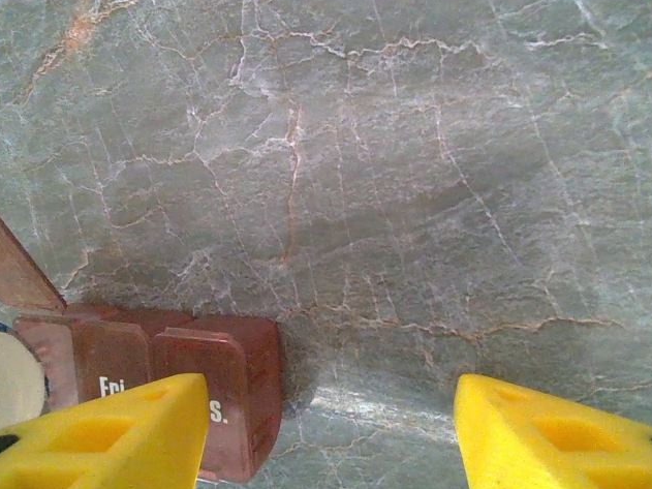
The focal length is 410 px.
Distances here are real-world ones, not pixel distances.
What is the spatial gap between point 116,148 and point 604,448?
0.482 feet

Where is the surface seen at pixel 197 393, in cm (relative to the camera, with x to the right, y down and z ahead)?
(-2.8, 3.2, 8.8)

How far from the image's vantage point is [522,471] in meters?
0.06

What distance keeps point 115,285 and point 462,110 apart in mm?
122

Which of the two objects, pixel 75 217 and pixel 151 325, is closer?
pixel 151 325

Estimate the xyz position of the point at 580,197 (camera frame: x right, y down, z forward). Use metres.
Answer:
(0.057, -0.010, 0.088)

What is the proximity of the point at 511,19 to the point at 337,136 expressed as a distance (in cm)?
4.8

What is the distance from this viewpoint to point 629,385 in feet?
0.29

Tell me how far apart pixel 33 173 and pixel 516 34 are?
16.0 centimetres

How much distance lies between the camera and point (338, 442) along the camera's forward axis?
117mm

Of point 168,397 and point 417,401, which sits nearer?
point 168,397

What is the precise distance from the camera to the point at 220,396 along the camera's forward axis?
0.10 meters

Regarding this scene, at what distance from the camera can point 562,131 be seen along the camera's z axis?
0.289 ft

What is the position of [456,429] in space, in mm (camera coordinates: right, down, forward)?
(31, 44, 95)

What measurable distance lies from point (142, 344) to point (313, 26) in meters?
0.10

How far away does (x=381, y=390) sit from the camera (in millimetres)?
110

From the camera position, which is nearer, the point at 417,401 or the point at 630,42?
the point at 630,42

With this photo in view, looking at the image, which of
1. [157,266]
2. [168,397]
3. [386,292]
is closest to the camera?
[168,397]

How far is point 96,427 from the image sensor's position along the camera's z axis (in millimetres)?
71

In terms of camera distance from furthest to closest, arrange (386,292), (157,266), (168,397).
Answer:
(157,266), (386,292), (168,397)

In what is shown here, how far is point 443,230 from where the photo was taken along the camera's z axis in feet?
0.33

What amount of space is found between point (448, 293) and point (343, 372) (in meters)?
0.04

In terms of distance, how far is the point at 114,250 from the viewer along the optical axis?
137 millimetres
